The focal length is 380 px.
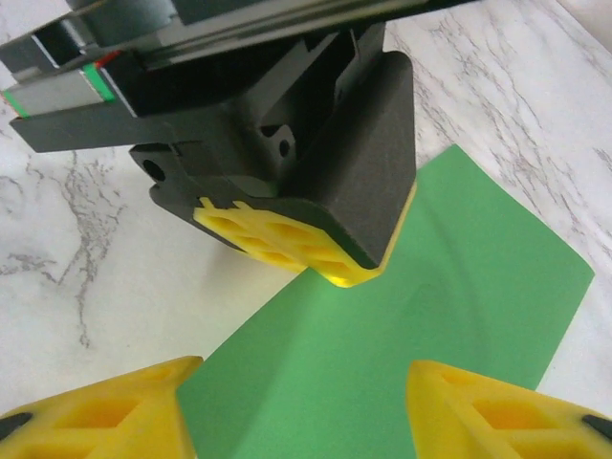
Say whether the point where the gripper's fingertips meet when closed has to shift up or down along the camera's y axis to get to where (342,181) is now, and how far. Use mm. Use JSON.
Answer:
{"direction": "up", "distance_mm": 46}

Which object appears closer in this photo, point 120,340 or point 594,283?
point 120,340

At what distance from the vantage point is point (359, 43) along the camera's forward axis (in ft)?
0.263

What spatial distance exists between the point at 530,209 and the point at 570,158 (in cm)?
7.6

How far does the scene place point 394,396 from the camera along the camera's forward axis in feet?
0.429

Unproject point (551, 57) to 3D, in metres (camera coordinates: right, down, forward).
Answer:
(0.206, -0.147, 0.313)

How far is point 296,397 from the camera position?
119mm

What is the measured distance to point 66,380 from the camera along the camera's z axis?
0.101 metres

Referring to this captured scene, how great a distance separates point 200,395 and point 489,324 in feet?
0.413

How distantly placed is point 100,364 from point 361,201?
3.41 inches

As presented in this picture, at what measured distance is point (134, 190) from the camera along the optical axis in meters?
0.132

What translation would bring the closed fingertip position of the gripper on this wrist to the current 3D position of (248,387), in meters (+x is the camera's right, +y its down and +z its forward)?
(-0.018, 0.012, 0.022)

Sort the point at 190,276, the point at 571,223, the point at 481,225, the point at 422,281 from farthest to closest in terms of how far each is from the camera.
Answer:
the point at 571,223
the point at 481,225
the point at 422,281
the point at 190,276

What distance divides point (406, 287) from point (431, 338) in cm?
2.2

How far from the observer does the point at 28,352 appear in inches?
3.97

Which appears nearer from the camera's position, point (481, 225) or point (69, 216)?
point (69, 216)

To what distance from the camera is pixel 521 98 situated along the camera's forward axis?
0.863 feet

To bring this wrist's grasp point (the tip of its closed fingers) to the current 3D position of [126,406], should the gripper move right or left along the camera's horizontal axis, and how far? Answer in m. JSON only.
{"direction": "left", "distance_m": 0.035}

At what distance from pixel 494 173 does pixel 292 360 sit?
0.160 meters

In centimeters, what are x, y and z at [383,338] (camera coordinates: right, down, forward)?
(2.9, 3.9, 14.0)

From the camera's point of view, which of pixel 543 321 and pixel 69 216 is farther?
pixel 543 321

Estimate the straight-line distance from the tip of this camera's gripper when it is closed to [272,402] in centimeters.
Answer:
3.0

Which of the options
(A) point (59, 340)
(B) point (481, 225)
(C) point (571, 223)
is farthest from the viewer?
(C) point (571, 223)

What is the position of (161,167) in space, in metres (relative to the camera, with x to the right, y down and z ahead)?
(-0.030, -0.013, 0.077)

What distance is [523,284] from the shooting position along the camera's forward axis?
17.9cm

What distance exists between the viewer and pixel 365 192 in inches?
3.09

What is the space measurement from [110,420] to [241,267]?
0.219 ft
